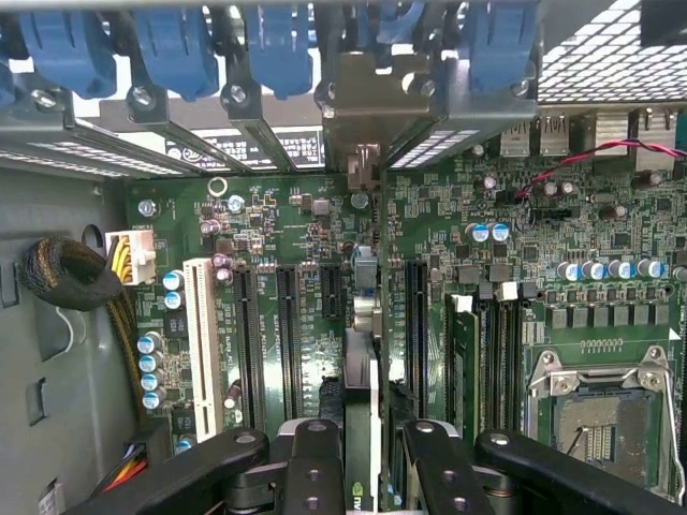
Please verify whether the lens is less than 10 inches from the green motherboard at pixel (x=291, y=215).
Yes.
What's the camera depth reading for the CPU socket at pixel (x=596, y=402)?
Roughly 8.4 inches.
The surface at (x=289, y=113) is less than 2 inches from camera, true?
No.
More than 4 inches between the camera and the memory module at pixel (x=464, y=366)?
Yes.
